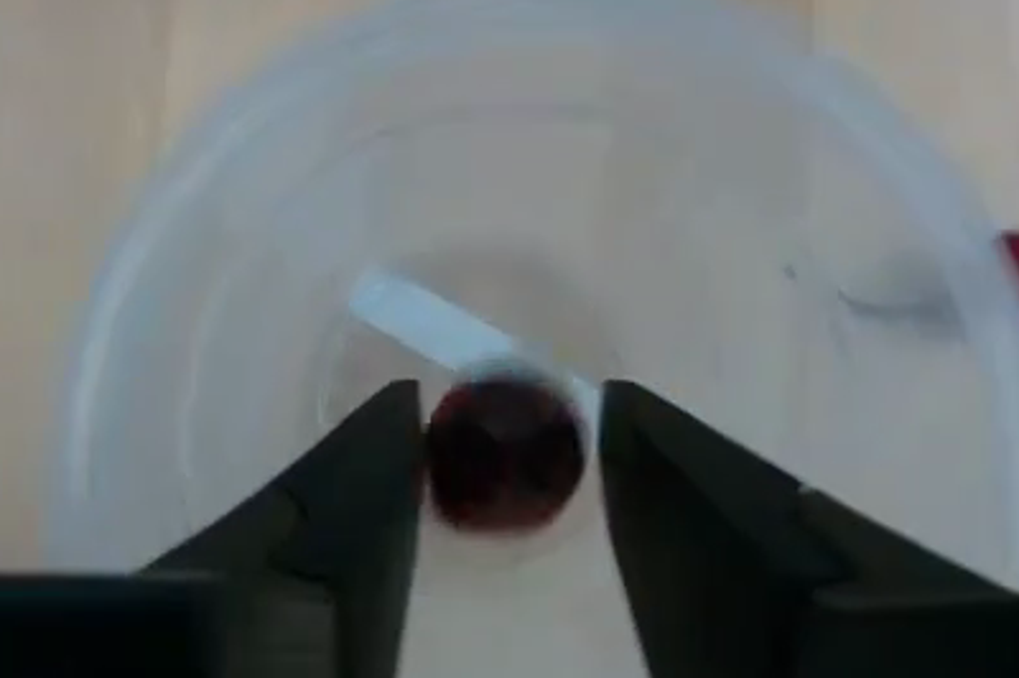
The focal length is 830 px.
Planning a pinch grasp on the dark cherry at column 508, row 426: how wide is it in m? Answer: 0.018
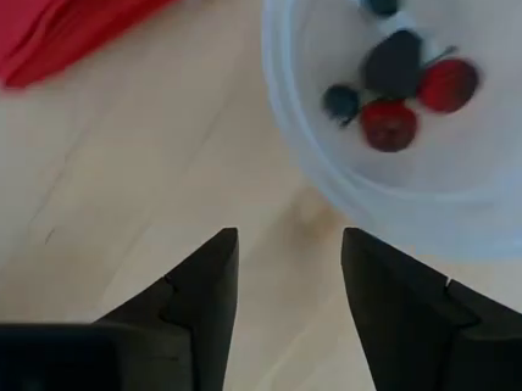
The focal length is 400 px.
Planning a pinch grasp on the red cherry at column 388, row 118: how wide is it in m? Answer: 0.023
